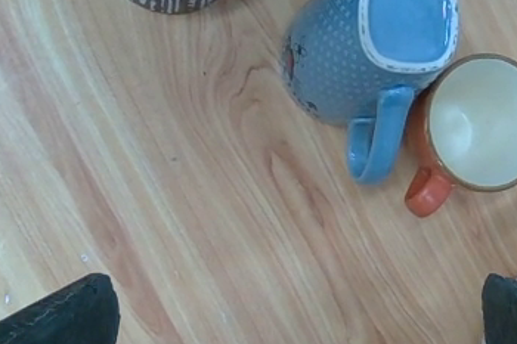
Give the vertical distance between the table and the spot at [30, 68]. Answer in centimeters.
0.0
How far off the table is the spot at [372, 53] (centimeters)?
8.7
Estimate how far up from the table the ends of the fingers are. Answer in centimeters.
17.8
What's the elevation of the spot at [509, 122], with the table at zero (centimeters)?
5.3
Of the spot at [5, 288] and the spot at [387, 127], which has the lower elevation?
spot at [5, 288]
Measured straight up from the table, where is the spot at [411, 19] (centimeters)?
8.7
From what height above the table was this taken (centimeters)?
32.4
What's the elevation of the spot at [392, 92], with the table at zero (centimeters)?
7.5
